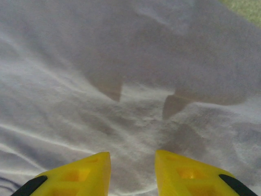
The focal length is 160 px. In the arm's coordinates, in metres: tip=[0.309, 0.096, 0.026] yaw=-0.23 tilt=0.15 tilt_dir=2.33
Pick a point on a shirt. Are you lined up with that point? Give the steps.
Shirt: pixel (122, 73)
Where the gripper would land: (135, 143)
Gap right in the image ≈ -0.006 m
Gap up in the image ≈ 0.048 m
Image right, in the arm's axes = (cos(yaw), sin(yaw)) = (cos(-0.23), sin(-0.23)) = (0.974, -0.228)
Image up, in the arm's axes = (-sin(yaw), cos(yaw)) = (0.228, 0.974)
Move = gap right * image right + gap up * image up = -0.006 * (0.974, -0.228) + 0.048 * (0.228, 0.974) = (0.005, 0.048) m
New position = tip + move = (0.309, 0.096) + (0.005, 0.048) = (0.314, 0.144) m
Distance to move = sqrt(0.005^2 + 0.048^2) = 0.048 m
Lined up (within 0.02 m)? 0.048 >= 0.02, so no
